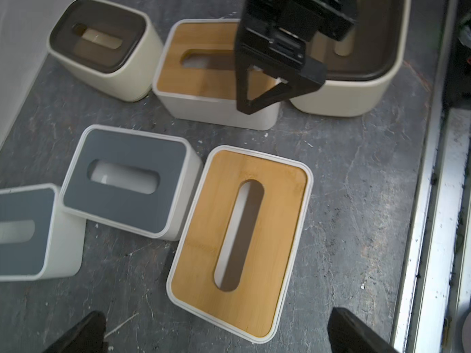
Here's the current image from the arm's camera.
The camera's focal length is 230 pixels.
Distance from the fingertips to the bamboo-lidded tissue box at pixel x=232, y=264: 14.9 cm.
